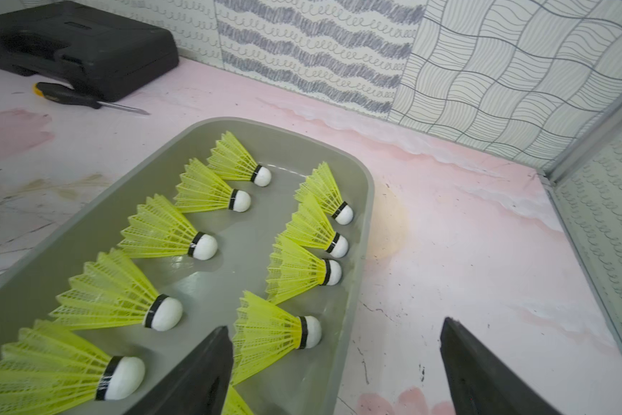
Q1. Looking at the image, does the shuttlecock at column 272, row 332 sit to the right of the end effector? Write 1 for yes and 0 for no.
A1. 0

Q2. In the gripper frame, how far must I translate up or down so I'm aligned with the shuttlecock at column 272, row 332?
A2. 0.091m down

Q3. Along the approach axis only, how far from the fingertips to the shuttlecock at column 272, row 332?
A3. 0.068m

